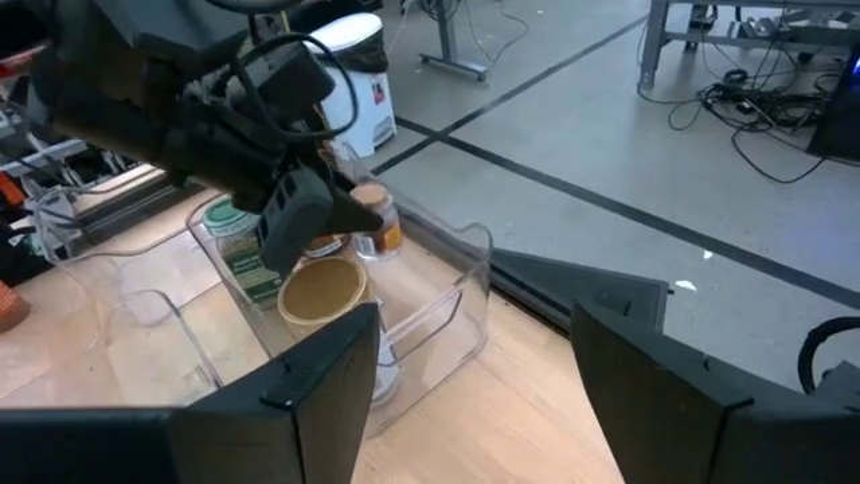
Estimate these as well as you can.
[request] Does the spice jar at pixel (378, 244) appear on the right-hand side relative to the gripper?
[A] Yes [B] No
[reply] [B]
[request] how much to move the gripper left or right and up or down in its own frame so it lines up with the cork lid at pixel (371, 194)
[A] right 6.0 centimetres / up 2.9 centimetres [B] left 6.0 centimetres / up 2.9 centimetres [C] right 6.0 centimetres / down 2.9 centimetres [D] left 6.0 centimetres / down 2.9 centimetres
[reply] [D]
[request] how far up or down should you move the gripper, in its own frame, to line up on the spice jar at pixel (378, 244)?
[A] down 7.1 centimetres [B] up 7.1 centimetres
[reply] [A]
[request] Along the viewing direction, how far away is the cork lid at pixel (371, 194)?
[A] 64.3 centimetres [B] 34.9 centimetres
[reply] [B]
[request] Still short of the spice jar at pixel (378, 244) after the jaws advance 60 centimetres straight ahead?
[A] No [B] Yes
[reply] [A]
